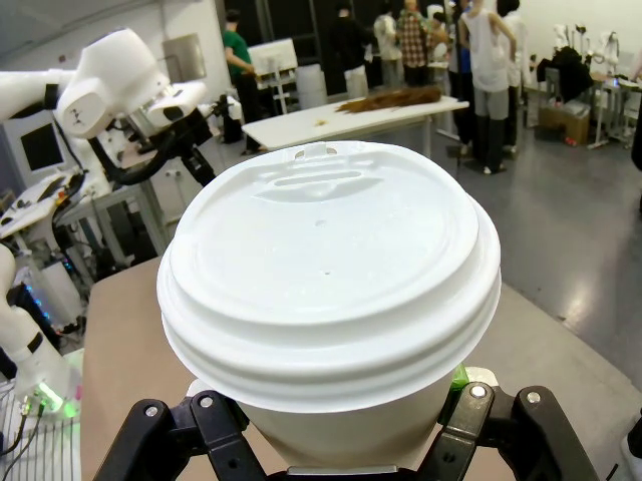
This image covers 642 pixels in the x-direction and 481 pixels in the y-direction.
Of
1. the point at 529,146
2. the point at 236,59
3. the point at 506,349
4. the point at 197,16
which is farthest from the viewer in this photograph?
the point at 197,16

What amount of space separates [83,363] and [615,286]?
2.43 meters

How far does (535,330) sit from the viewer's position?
60.62 inches

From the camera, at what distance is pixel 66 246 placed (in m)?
1.87

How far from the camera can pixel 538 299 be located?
170.8 centimetres

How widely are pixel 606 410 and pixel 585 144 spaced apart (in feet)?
11.73

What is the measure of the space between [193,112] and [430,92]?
171.1 centimetres

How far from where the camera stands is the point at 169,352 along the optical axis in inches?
24.41

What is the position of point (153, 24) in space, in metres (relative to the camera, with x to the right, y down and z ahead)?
(-2.751, -3.688, 4.761)

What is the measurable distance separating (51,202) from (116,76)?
203.4 cm

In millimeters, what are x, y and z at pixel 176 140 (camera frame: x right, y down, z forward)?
(-221, -164, 511)

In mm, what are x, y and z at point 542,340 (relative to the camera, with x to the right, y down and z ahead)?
(1048, 435, 1477)

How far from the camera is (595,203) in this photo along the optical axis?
2356 millimetres

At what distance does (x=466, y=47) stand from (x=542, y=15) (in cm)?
245.8

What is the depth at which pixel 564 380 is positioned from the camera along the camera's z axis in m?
1.26

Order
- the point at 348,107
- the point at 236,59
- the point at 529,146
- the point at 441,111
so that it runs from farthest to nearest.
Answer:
the point at 236,59, the point at 529,146, the point at 348,107, the point at 441,111

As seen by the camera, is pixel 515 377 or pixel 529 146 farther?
pixel 529 146

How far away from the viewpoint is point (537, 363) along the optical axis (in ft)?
4.53

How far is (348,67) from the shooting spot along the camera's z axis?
4.10m

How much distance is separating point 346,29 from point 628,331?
4.14 meters

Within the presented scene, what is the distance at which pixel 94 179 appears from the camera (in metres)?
1.83

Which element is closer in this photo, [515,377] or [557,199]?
[515,377]

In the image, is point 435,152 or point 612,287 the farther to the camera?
point 435,152
